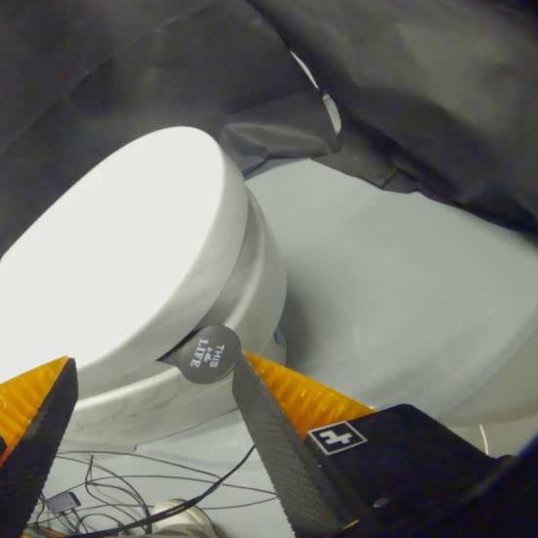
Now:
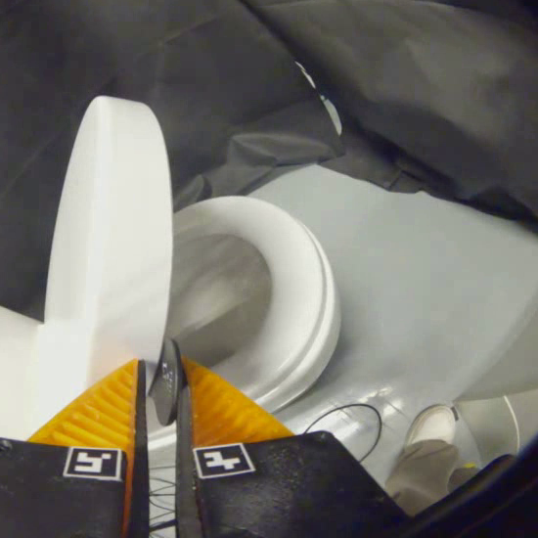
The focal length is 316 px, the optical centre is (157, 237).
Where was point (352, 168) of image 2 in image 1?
[346, 165]
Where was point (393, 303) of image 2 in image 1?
[367, 306]
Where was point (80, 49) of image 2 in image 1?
[79, 30]
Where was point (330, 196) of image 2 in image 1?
[318, 190]
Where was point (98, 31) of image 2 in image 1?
[98, 14]
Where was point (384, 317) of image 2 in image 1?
[355, 320]
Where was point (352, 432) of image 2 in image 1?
hidden
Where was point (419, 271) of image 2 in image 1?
[401, 274]
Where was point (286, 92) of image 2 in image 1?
[280, 82]
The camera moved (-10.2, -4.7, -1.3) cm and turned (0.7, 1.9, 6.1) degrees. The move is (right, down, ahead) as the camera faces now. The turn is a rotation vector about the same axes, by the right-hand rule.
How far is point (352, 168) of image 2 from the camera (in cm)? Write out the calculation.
In image 1: (346, 165)
Lens distortion: too large to triangulate
Estimated depth ~ 78.1 cm
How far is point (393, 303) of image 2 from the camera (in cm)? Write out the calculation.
In image 1: (367, 306)
Lens distortion: too large to triangulate
Estimated depth ~ 51.4 cm
